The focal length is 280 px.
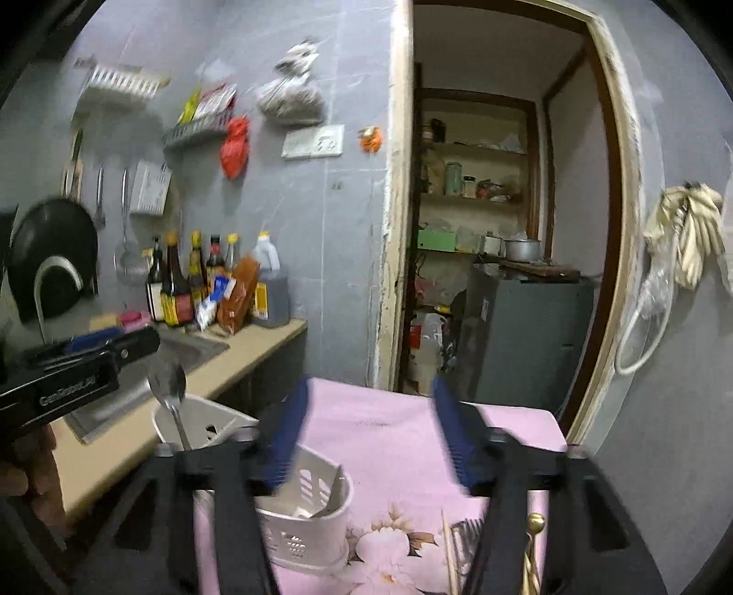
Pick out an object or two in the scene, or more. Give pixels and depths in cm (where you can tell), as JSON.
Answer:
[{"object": "holder", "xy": [302, 522], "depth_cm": 13.2}, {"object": "fork", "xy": [467, 526], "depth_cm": 22.2}, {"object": "metal spoon", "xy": [167, 384], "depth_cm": 19.6}, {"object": "gold-handled utensil", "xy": [533, 536]}]

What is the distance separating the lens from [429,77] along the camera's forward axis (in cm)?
146.7

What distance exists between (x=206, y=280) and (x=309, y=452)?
76.6cm

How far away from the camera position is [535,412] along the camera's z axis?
416 mm

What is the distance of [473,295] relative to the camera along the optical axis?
1345 mm

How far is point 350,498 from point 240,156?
32.63 inches

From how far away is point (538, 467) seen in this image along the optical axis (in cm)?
6.3

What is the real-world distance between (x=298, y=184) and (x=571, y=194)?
139.6 cm

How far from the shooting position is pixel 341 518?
0.470 ft

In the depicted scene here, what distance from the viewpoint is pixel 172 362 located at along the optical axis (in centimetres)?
20.4

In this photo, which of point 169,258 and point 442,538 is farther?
point 169,258

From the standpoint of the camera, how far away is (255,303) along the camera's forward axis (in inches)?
27.81

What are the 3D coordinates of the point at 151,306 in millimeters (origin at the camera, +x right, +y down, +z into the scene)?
(-648, -8, 660)

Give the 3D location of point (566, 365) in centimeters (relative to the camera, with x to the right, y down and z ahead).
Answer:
(88.4, 25.5, 101.3)

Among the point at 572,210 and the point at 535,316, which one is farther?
the point at 572,210

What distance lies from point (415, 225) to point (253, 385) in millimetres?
1190

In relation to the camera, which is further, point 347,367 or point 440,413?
point 347,367

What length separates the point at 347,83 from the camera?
1.919 ft
